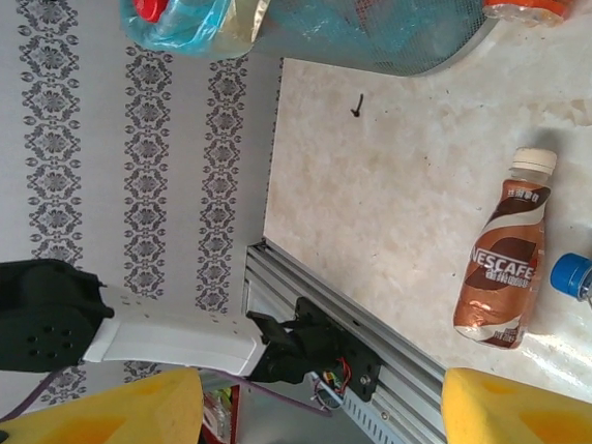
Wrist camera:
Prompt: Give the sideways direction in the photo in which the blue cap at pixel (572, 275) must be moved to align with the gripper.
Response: Left

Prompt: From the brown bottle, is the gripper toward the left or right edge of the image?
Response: Left

